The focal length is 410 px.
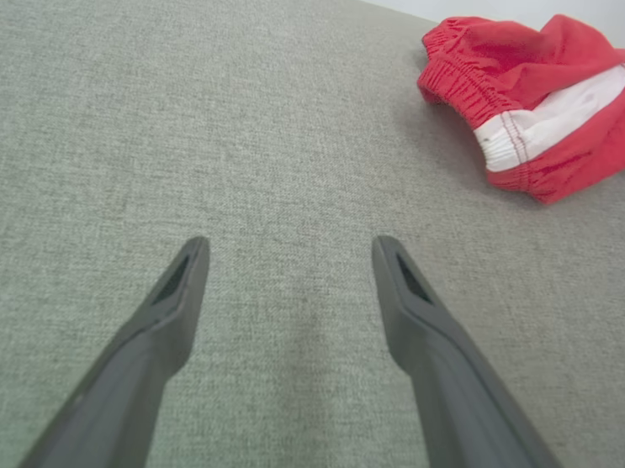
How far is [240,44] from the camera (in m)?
0.215

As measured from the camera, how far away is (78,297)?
0.114 meters

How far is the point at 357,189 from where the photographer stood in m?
0.174

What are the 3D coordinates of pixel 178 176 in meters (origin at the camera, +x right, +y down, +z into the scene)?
(-0.049, -0.021, 0.147)

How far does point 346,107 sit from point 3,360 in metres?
0.173

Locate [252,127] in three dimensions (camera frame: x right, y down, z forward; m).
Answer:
(-0.026, -0.046, 0.175)

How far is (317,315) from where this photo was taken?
0.137 meters

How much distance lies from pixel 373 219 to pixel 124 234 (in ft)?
0.305

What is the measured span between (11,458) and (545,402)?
0.530ft

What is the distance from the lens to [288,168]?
16.8cm

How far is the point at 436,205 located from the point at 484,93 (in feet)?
0.173

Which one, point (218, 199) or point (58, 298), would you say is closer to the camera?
point (58, 298)

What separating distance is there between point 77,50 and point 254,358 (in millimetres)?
155

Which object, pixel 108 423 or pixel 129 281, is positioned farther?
pixel 129 281

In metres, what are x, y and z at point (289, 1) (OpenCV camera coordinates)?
(-0.016, -0.168, 0.287)

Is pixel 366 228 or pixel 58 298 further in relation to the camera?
pixel 366 228

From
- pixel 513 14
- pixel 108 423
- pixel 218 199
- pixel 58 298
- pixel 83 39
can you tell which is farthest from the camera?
pixel 513 14

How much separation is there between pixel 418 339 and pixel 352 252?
0.256 feet

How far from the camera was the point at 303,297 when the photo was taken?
138 millimetres

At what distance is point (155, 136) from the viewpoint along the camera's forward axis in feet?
0.508

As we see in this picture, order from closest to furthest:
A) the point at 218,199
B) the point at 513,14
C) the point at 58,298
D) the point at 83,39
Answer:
the point at 58,298 → the point at 218,199 → the point at 83,39 → the point at 513,14

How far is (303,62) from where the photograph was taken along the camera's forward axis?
222mm

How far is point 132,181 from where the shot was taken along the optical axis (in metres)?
0.140
